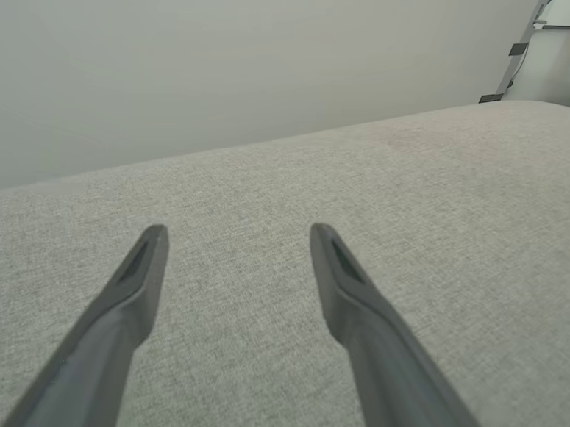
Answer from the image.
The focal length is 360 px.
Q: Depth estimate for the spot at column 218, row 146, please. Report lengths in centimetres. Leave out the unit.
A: 50.3
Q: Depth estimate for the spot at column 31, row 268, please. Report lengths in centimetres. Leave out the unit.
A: 14.7
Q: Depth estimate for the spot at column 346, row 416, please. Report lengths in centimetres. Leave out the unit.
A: 12.2
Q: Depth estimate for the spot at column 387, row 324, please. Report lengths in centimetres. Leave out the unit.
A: 7.6
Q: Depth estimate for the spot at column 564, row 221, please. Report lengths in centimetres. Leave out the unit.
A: 24.8
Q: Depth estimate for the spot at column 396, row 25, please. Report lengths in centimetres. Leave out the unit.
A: 53.8
